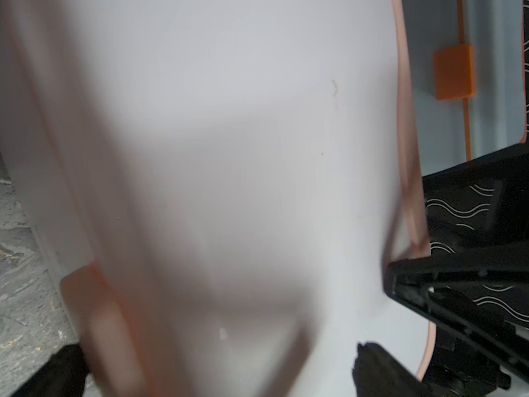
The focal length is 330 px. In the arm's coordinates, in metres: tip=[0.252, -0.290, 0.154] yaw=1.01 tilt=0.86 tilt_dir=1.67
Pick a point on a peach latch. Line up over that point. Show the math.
Peach latch: at (113, 359)
Where the gripper would land: (69, 275)
Gap right in the image ≈ -0.028 m, ignoring height (the point only appears right of the landing spot because of the viewpoint)
Gap up in the image ≈ 0.006 m, ignoring height (the point only appears below the landing spot because of the viewpoint)
Image right, in the arm's axes = (cos(yaw), sin(yaw)) = (cos(1.01), sin(1.01)) = (0.532, 0.847)
Image up, in the arm's axes = (-sin(yaw), cos(yaw)) = (-0.847, 0.532)
Move = gap right × image right + gap up × image up = -0.028 × (0.532, 0.847) + 0.006 × (-0.847, 0.532) = (-0.020, -0.021) m
Goal = tip + move = (0.252, -0.290) + (-0.020, -0.021) = (0.232, -0.311) m
Distance to move = √((-0.020)² + (-0.021)²) = 0.029 m
Lined up before the move (within 0.02 m)? 0.029 ≥ 0.02, so no
